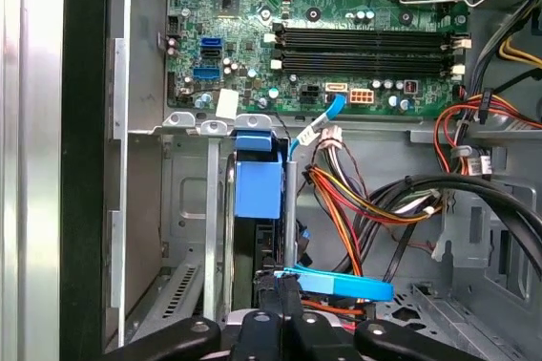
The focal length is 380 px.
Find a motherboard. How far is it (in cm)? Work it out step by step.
Position in the image: (287, 16)
Endpoints: (168, 12), (468, 17)
Size in pixels = √((468 − 168)² + (17 − 12)²) = 300 px
Actual size ≈ 24.6 cm
Distance = focal length × actual size / size in pixels = 380 × 24.6 / 300 = 31.2 cm
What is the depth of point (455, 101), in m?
0.31
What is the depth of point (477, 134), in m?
0.28
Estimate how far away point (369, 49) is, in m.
0.30
